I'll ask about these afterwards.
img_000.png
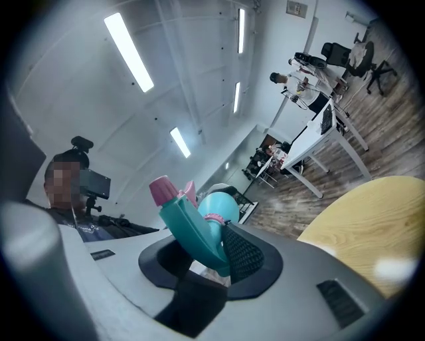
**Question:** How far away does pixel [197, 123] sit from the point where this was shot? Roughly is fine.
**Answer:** 3.7 meters

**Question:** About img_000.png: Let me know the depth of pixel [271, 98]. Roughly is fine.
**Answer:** 3.6 meters

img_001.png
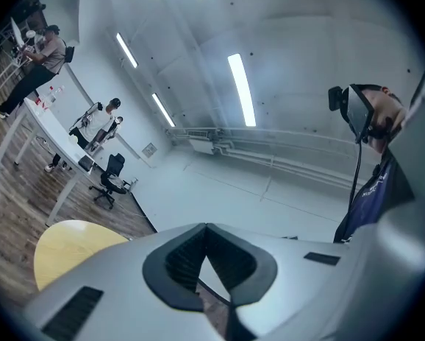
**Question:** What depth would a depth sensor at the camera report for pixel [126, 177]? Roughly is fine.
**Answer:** 4.2 meters

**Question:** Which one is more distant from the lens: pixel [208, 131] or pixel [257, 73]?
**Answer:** pixel [208, 131]

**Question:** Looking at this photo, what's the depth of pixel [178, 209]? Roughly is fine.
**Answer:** 3.2 meters

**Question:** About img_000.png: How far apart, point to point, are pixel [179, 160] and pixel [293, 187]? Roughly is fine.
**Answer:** 4.6 meters

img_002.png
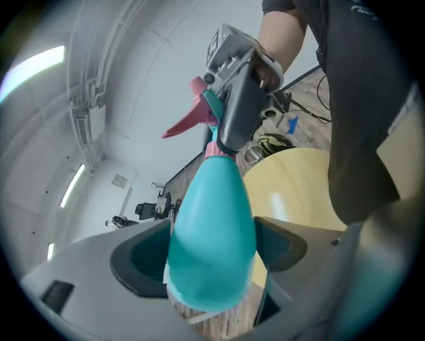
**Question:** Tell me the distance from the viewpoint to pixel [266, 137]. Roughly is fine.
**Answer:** 1.0 meters

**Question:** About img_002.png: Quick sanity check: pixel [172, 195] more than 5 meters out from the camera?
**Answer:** no

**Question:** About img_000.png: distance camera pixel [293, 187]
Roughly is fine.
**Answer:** 2.2 meters

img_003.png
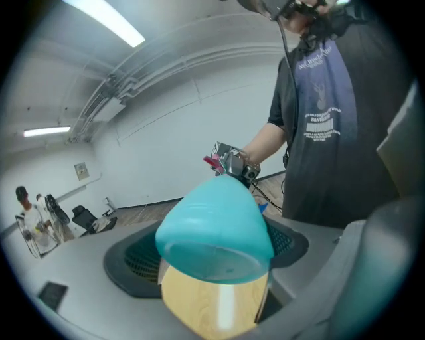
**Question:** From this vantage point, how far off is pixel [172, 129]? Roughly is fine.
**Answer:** 2.4 meters

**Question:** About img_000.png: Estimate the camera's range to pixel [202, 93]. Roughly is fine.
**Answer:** 3.0 meters

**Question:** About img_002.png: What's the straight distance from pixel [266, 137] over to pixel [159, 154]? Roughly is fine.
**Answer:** 3.4 meters

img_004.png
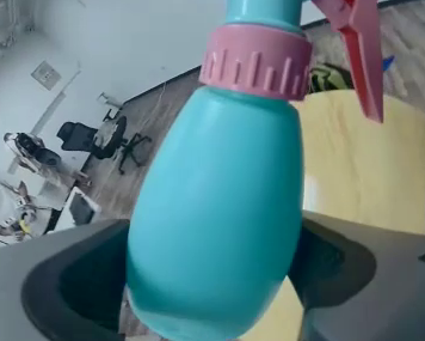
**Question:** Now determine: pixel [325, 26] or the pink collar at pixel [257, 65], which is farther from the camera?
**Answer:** pixel [325, 26]

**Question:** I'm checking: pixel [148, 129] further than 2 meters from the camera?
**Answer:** yes

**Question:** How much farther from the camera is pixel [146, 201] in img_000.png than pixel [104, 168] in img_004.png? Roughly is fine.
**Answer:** 1.2 meters

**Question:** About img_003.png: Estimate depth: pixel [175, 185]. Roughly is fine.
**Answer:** 2.8 meters

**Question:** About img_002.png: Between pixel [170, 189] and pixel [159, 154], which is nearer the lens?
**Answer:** pixel [159, 154]

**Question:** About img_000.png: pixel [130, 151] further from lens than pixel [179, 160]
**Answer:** no

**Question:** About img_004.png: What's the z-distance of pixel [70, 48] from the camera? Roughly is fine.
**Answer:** 2.9 meters

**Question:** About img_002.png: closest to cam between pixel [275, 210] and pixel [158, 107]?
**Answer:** pixel [275, 210]

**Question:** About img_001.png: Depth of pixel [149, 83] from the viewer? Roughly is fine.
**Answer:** 3.2 meters

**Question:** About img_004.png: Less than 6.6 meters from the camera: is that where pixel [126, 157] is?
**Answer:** yes

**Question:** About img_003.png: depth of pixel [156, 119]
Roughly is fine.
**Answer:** 2.3 meters

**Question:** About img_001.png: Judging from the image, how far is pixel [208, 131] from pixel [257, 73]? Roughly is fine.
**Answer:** 2.1 meters

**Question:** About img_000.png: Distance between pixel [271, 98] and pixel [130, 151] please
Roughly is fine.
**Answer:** 6.1 meters

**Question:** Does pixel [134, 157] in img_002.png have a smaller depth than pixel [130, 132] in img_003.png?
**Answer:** no

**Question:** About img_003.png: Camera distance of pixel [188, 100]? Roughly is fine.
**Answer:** 2.2 meters

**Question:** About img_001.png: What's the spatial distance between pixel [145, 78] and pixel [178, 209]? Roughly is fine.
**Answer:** 4.9 meters

